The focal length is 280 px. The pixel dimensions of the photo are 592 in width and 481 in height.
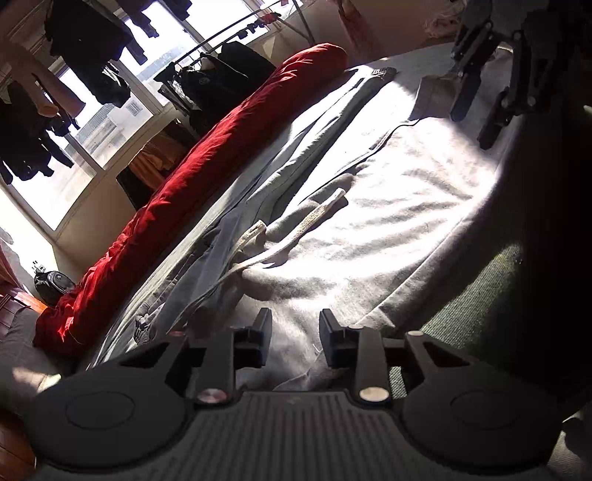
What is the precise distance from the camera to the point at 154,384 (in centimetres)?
5.9

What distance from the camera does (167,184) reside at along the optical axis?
3.242ft

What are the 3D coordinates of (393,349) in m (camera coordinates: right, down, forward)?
(0.036, 0.036, 0.091)

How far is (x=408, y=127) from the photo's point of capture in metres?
0.353

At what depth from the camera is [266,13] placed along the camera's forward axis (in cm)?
200.6

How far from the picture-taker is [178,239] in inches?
30.61

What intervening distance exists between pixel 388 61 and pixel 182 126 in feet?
5.276

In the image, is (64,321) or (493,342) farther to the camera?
(64,321)

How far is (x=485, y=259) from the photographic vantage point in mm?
170

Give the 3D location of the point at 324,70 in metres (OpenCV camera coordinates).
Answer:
(0.124, -0.723, 0.945)

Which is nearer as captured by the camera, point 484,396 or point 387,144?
point 484,396

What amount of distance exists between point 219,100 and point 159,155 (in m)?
0.563

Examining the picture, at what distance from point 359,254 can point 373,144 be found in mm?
216

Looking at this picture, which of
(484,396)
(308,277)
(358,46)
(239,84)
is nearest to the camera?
(484,396)

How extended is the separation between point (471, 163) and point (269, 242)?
264 millimetres

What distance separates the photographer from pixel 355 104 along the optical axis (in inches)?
21.08

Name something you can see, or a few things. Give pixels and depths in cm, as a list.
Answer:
- red duvet (193,173): 82.5 cm
- green mat (477,299): 15.7 cm
- pale drawstring (313,218): 33.6 cm

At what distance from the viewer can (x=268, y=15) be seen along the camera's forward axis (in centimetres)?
198.4
